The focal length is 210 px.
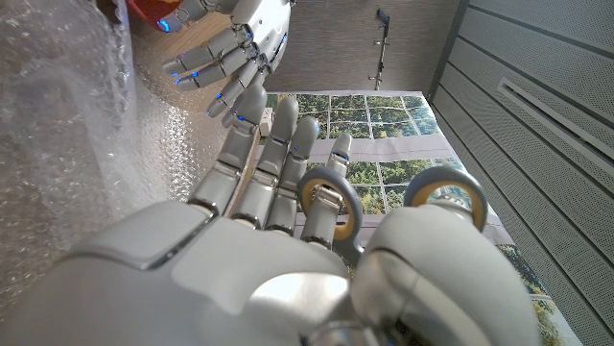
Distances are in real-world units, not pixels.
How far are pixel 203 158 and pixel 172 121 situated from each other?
77mm

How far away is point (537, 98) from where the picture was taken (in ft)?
3.85

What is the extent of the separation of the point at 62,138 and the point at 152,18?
0.642 ft

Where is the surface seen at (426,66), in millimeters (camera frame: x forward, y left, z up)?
(2055, -1112, 1008)

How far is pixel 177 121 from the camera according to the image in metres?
0.39

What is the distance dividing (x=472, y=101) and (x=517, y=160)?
1.978 feet

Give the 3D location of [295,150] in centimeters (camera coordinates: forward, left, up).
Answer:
(12.6, 0.9, 1.6)

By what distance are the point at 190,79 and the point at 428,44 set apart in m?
2.31

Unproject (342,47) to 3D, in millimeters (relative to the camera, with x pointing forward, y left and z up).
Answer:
(1953, -284, 1121)

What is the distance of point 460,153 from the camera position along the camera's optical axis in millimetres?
1776

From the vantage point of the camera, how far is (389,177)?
0.77 m

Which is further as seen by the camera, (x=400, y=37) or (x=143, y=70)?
(x=400, y=37)

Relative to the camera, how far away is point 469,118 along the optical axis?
5.561 feet

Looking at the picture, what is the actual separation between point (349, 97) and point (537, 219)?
3.927 feet

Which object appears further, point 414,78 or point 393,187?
point 414,78

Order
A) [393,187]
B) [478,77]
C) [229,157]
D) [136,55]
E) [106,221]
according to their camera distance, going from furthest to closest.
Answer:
[478,77]
[393,187]
[136,55]
[106,221]
[229,157]

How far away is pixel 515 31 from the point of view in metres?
1.31

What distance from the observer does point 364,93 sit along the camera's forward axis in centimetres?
123.5

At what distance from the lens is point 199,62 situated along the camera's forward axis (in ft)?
0.82

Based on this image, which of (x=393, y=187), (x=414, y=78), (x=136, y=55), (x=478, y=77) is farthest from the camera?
(x=414, y=78)

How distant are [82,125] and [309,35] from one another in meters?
2.03

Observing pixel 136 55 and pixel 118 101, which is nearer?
pixel 118 101

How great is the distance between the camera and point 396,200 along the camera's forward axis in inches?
27.45
